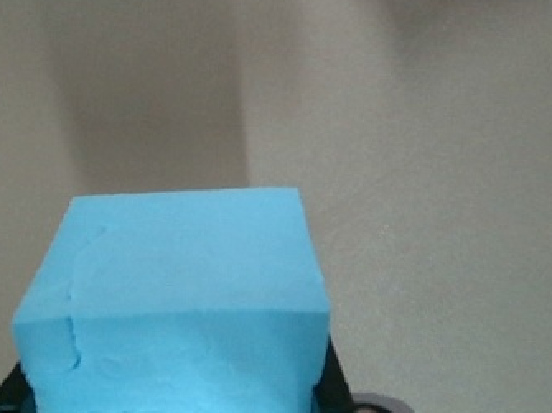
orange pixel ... not in this picture
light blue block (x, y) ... [172, 315]
